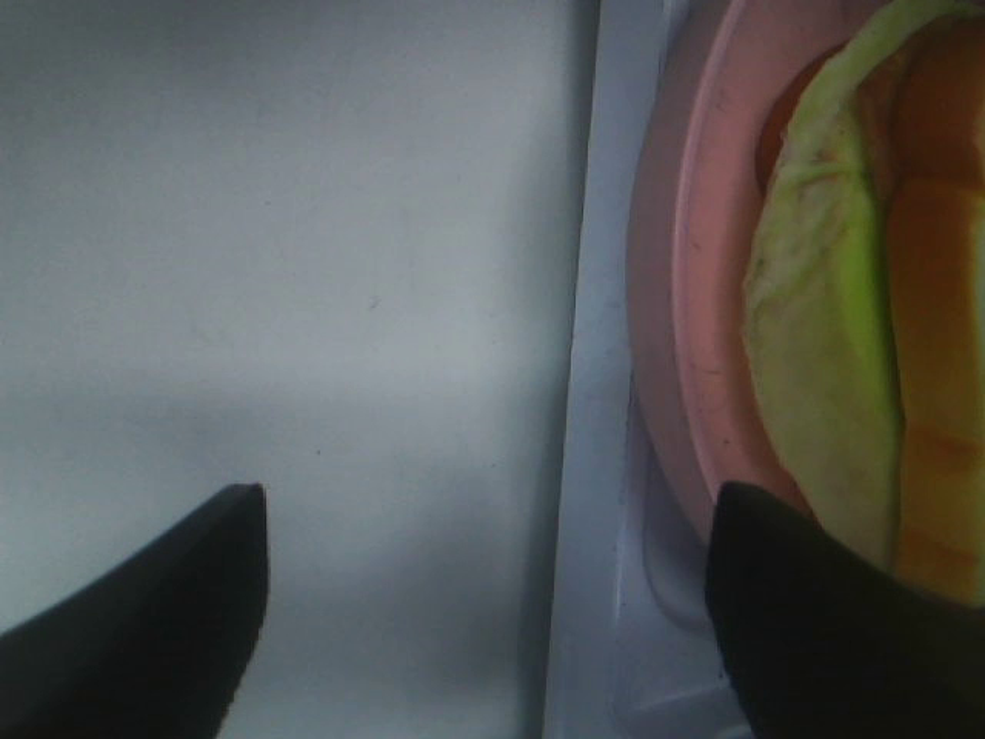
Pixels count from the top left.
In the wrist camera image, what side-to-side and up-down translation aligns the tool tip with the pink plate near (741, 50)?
right by 6.1 centimetres, up by 7.1 centimetres
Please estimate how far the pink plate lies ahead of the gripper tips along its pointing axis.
9.4 centimetres
